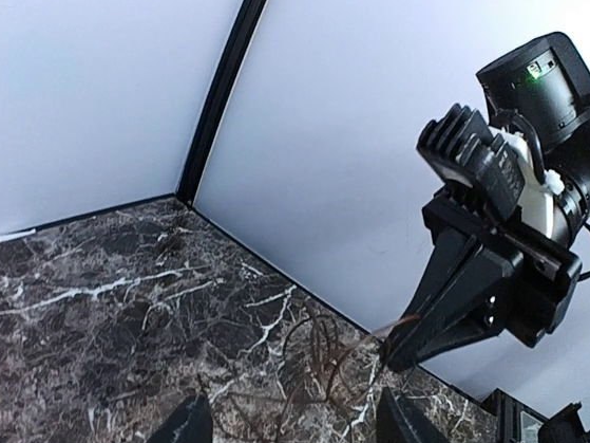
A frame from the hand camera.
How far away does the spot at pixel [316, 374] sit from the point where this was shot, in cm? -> 43 cm
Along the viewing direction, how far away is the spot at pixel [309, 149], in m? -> 0.61 m
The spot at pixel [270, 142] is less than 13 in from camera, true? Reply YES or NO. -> NO
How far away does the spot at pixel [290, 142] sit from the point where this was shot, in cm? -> 62 cm
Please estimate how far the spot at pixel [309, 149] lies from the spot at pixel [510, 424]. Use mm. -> 579 mm
